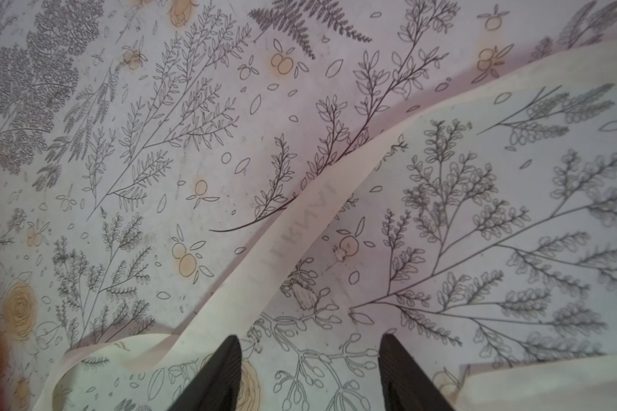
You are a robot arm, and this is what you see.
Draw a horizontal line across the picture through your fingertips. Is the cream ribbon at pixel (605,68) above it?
Yes.
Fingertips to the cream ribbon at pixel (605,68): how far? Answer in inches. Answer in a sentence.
The distance from the fingertips to the cream ribbon at pixel (605,68) is 5.9 in.
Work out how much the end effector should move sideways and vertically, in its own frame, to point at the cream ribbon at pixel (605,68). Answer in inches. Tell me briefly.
Go 4.4 in right and 3.5 in up.
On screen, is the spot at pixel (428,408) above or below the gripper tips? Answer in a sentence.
The spot at pixel (428,408) appears below the gripper tips in the image.
